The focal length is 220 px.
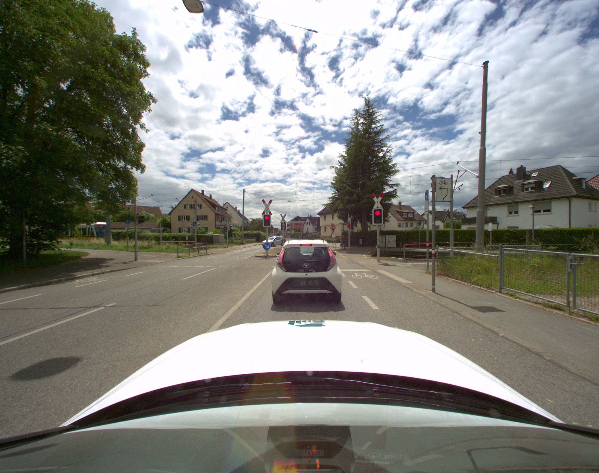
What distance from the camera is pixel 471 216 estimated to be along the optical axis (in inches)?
1416

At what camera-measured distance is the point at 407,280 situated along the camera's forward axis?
7495mm

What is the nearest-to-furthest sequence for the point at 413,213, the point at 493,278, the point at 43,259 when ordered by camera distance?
the point at 493,278 → the point at 43,259 → the point at 413,213

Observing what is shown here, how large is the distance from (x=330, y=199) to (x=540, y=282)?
23.1m

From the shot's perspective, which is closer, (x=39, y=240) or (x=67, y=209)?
(x=39, y=240)

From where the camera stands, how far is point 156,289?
21.8ft

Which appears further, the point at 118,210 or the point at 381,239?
the point at 381,239

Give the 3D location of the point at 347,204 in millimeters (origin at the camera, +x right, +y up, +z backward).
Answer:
(5467, 3694, -27733)

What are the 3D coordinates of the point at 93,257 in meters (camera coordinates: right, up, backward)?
(-14.70, -1.55, -15.66)

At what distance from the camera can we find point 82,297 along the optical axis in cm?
600

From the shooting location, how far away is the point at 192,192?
53.9m

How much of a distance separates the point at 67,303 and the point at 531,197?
142ft

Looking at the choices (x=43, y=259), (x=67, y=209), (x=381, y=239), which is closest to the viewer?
(x=43, y=259)

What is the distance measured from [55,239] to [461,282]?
20.9 meters

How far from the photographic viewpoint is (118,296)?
19.6 ft

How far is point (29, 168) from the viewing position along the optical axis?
8.42 meters

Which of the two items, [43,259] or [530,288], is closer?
[530,288]

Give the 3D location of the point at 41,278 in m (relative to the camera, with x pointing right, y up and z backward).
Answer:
(-9.81, -1.61, -8.37)

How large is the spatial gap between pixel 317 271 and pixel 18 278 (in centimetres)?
1139

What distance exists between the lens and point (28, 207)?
996 cm

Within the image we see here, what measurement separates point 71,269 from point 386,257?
62.2 feet

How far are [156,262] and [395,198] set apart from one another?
24.1m

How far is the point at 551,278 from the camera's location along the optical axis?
22.6 feet
